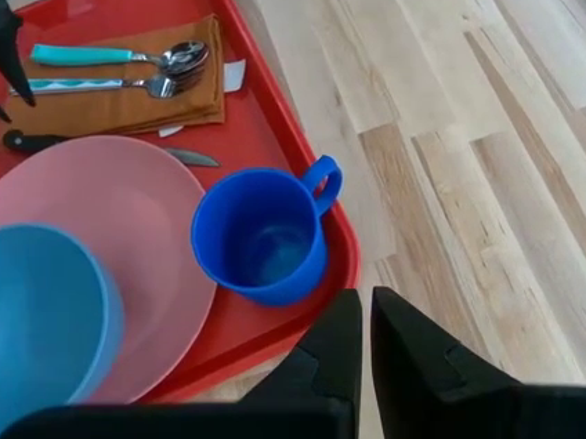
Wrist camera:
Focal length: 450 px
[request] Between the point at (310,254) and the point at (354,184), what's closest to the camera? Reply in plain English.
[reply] The point at (310,254) is closer to the camera.
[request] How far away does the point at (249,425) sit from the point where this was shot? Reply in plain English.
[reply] Around 3.5 cm.
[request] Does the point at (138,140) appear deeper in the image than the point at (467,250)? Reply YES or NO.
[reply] YES
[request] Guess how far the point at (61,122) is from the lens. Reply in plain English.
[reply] 45.5 cm or so.
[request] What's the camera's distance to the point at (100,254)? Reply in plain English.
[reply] Somewhere near 40.1 cm.
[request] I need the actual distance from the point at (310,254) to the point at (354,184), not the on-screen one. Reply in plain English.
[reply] Straight line: 12.7 cm.
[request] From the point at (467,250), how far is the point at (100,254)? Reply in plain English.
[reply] Approximately 31.4 cm.
